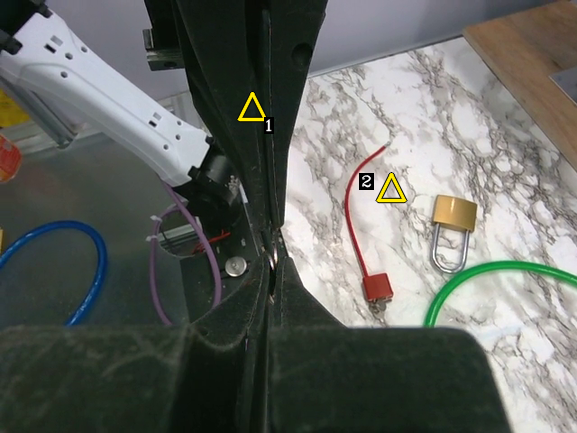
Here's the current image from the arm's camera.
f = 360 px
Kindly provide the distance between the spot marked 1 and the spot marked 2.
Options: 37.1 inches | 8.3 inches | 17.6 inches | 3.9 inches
17.6 inches
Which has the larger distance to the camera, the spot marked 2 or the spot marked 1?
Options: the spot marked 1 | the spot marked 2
the spot marked 2
